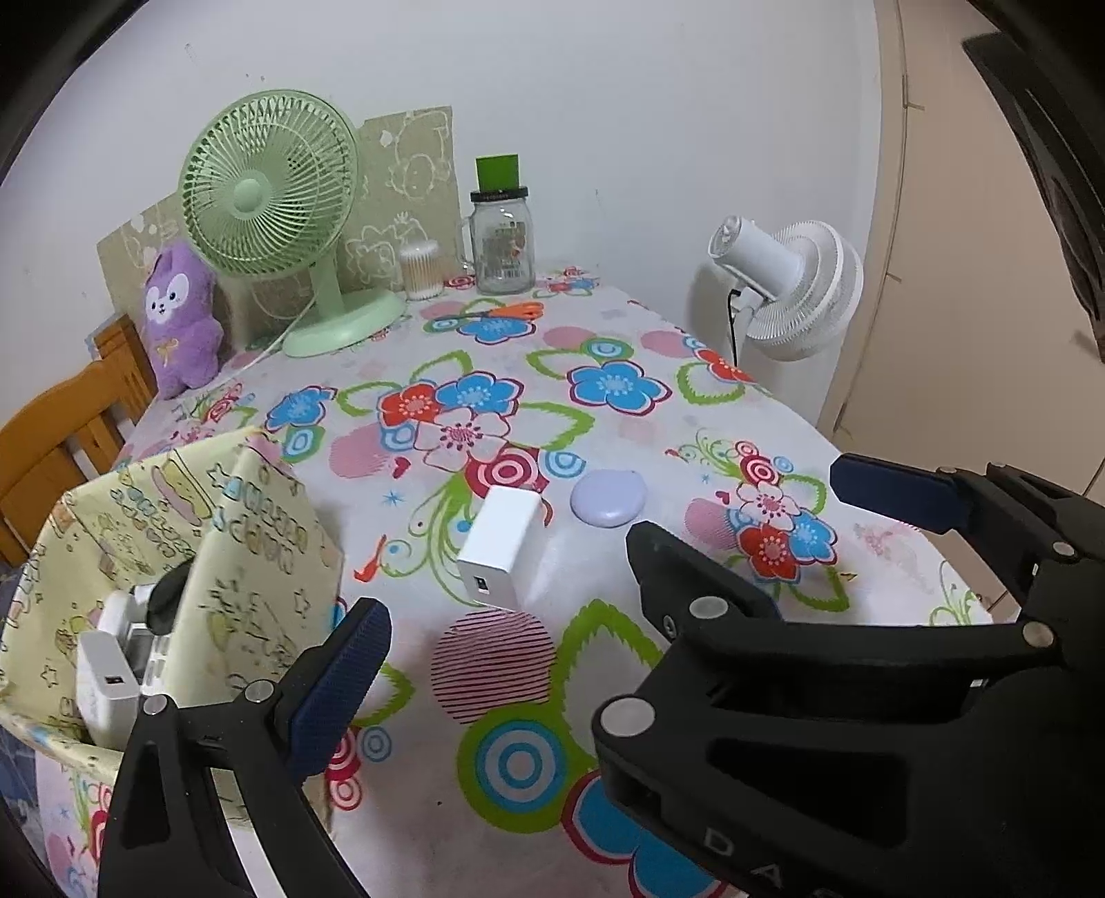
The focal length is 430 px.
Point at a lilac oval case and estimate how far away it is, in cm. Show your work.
Location: (604, 497)
Edges: (570, 498), (645, 498)
Size in pixels = 645 - 570 = 75 px
True size ≈ 4.2 cm
Depth = focal length × true size / size in pixels = 430 × 4.2 / 75 = 24.1 cm
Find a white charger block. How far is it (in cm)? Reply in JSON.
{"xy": [501, 553], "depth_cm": 17.6}
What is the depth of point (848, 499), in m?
0.13
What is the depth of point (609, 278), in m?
0.70
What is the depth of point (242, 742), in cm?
5.3
